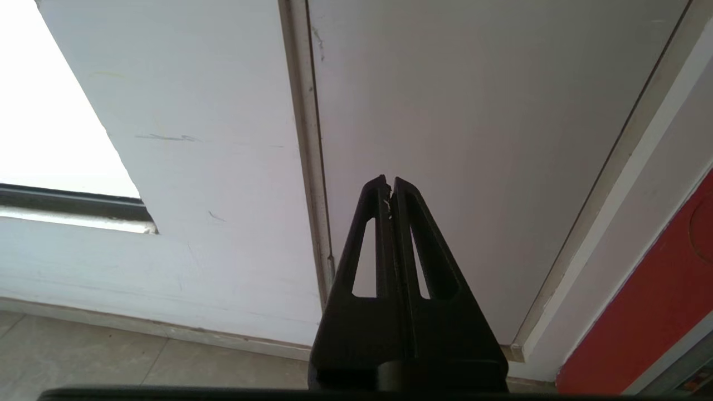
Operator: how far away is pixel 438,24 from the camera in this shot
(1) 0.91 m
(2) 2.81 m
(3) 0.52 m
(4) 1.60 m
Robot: (3) 0.52 m
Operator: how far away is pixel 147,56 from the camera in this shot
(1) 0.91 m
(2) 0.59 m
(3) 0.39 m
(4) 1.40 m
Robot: (2) 0.59 m
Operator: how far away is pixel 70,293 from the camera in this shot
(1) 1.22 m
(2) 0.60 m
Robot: (1) 1.22 m
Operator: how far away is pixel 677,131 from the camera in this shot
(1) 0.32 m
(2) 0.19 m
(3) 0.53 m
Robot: (3) 0.53 m
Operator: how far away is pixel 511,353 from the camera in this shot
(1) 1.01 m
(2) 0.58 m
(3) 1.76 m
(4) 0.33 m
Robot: (1) 1.01 m
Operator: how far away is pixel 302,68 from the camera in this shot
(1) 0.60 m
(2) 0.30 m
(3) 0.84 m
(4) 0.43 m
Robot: (1) 0.60 m
